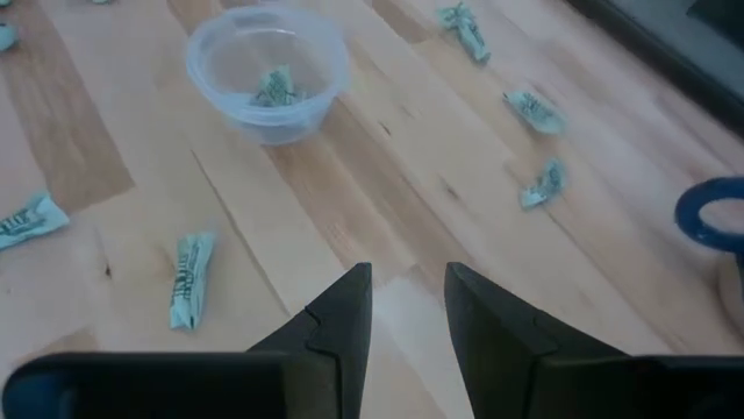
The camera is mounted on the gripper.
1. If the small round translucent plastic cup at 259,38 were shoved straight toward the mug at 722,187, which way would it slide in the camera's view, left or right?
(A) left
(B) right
B
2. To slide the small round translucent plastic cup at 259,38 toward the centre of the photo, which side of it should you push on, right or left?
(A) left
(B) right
A
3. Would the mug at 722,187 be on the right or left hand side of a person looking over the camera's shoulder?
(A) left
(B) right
B
